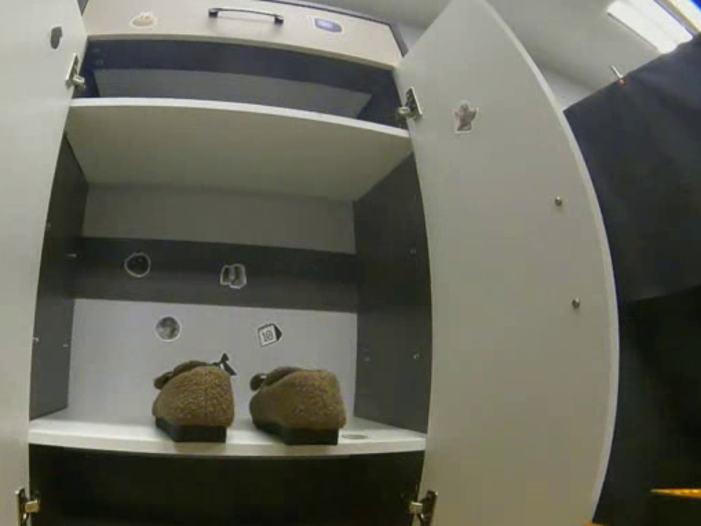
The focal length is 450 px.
The spot at column 309, row 393 is how far from the camera, in meters?
Approximately 0.431 m
Where along the depth axis is the spot at column 448, row 176, counting from the camera, in meters?
Approximately 0.542 m
Measure the spot at column 420, row 434 to the spot at column 416, row 170, straight line. (Unit: meters)
Approximately 0.397 m
So how far away from us is the spot at column 303, row 394 in this picture, in meters?
Approximately 0.431 m
The spot at column 420, row 434 is how far from the camera, in meters?
Approximately 0.501 m
Which would the camera see as farther away: the spot at column 416, row 170 or the spot at column 274, row 198?
The spot at column 274, row 198
I want to know how far the spot at column 137, row 273 is from the camera. (Unit: meters)
Approximately 0.648 m
